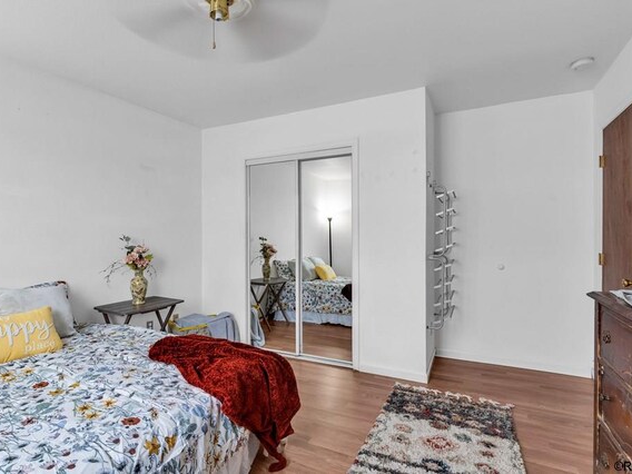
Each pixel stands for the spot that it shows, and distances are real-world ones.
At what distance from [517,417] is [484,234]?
1.77 metres

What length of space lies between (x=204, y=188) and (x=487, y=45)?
127 inches

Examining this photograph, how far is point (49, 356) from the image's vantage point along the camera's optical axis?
205 cm

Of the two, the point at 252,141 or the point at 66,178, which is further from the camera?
the point at 252,141

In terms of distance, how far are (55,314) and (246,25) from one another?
2296mm

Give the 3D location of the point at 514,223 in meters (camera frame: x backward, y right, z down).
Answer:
(-3.57, 1.98, -0.14)

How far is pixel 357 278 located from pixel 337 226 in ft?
1.99

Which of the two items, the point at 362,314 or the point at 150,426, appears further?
the point at 362,314

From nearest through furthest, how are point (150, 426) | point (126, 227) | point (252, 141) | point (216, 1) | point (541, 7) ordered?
point (150, 426) < point (216, 1) < point (541, 7) < point (126, 227) < point (252, 141)

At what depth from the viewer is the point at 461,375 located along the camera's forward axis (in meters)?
3.30

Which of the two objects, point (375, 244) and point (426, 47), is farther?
point (375, 244)

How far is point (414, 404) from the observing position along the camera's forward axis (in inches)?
106

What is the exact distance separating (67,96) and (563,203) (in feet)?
14.9

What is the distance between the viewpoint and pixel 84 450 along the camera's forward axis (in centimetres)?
117

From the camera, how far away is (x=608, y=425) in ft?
4.68

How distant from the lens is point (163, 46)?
7.38 ft

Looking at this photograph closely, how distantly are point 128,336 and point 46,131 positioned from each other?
1782 millimetres

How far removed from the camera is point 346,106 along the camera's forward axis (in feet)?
11.5

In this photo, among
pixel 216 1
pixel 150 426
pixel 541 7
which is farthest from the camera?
pixel 541 7

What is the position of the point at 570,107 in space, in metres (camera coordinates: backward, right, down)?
(-3.35, 2.36, -1.21)

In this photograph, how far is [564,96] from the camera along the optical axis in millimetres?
3358

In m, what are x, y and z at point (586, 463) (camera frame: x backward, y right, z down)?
(-2.04, 1.54, 1.29)

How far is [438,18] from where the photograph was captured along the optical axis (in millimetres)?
2138
